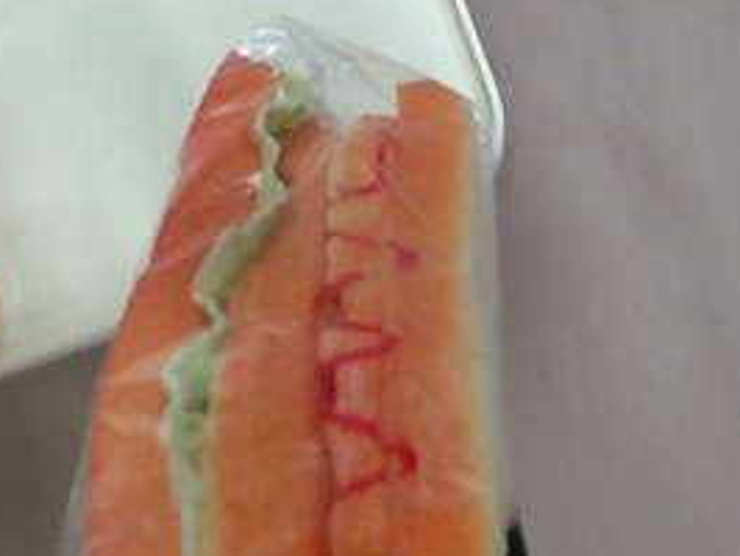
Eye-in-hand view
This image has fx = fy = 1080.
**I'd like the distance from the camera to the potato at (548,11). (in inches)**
This image doesn't seem to have a potato in it.

**Tell me the distance between the camera and the spot at (68,204). (in inches)**
Close to 16.2 inches.

**Which object, the spot at (95,115) or the sandwich at (301,393), has more distance to the camera?**
Looks like the spot at (95,115).

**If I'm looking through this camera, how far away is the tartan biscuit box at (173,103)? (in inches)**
I don't see the tartan biscuit box anywhere in the frame.

